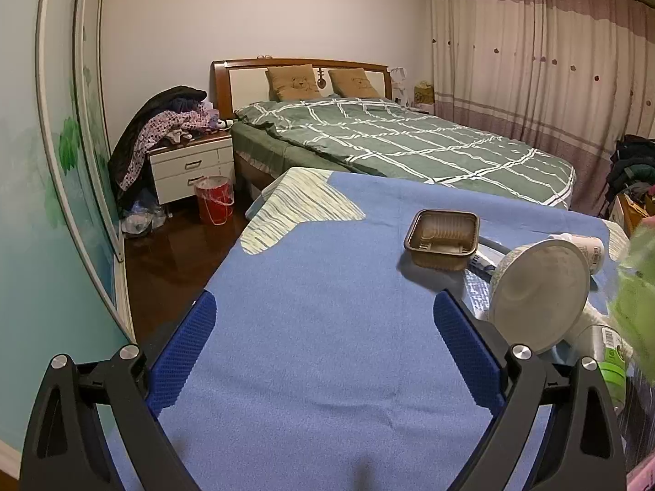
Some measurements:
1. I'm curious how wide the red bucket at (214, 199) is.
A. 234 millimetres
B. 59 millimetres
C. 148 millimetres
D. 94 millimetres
A.
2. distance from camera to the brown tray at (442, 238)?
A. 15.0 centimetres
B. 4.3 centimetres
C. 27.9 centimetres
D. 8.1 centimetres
C.
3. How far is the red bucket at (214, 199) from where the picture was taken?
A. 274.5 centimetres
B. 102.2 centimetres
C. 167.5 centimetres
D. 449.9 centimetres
C.
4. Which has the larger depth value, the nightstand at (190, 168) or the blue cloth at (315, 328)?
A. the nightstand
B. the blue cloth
A.
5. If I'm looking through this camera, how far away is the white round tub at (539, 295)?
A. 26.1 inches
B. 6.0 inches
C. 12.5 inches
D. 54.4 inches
B.
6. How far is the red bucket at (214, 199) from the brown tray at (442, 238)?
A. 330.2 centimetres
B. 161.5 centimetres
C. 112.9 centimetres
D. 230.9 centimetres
B.
